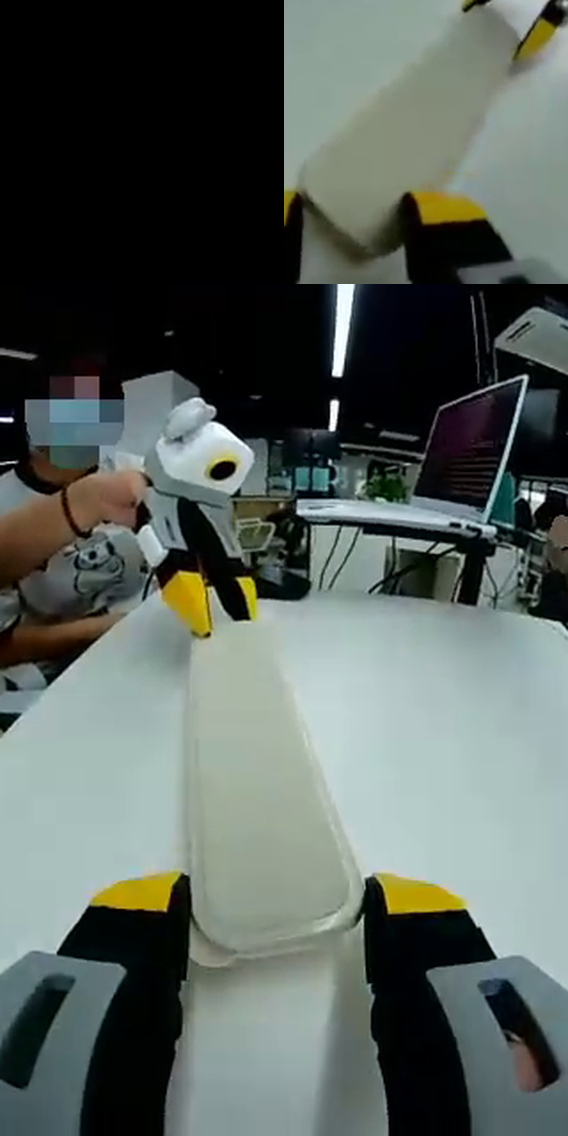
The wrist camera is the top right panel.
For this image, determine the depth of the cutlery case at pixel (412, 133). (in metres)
roughly 0.158m
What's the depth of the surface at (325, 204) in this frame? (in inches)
roughly 4.7in
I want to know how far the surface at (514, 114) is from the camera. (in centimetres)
roughly 25.2cm
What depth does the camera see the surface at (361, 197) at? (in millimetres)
roughly 128mm
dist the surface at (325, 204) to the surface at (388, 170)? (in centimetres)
roughly 3.4cm
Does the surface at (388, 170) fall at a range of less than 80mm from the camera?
no
